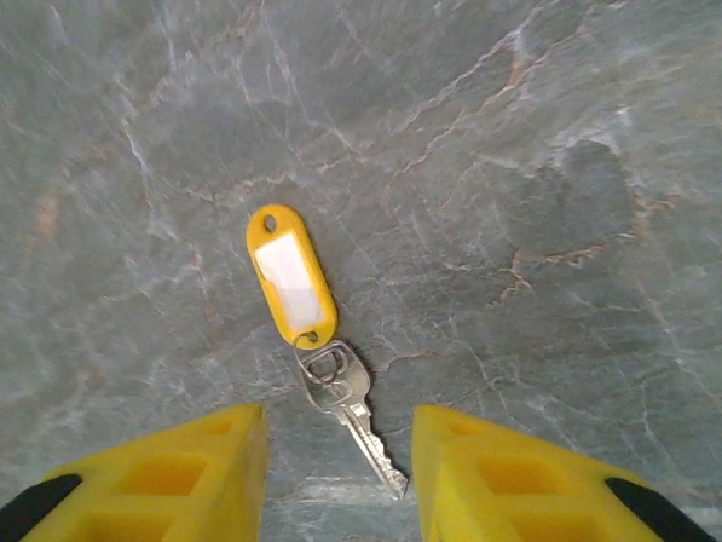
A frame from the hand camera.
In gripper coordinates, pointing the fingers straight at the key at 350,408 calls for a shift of 0.003 m right and 0.039 m down.
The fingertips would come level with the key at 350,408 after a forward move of 0.044 m.
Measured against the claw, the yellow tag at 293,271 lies left.
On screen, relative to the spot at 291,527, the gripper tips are higher.
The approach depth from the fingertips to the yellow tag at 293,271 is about 0.064 m.
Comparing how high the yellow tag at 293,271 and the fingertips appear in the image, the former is higher.
